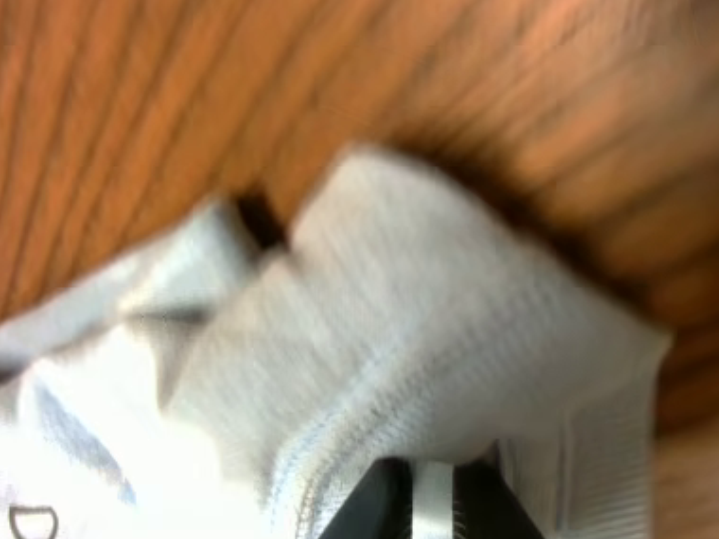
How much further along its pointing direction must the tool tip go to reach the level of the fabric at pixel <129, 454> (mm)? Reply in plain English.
31 millimeters along the approach axis.
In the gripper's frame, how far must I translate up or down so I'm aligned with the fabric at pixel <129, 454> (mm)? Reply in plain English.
Shift 22 millimeters down.
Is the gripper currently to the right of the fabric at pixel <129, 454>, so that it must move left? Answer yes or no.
Yes.
